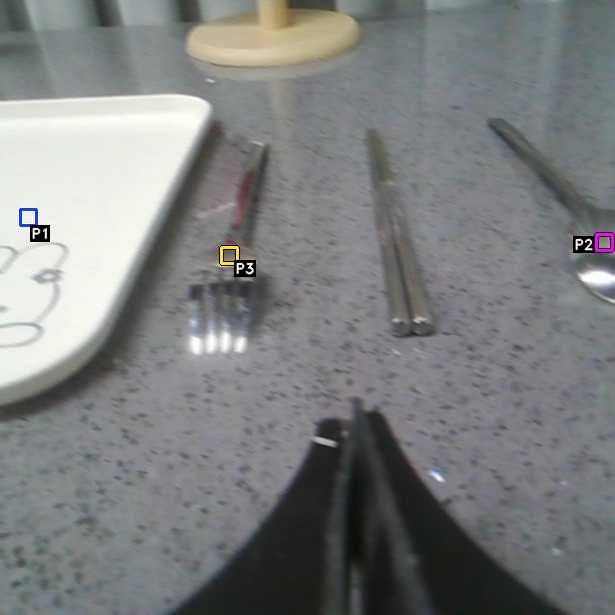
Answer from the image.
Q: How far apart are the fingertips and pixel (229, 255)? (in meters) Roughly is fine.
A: 0.14 m
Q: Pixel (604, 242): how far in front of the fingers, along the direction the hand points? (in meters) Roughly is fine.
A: 0.15 m
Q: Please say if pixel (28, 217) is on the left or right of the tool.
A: left
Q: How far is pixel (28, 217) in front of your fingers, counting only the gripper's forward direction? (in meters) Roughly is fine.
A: 0.20 m
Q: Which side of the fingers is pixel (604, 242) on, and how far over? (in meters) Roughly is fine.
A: right: 0.10 m
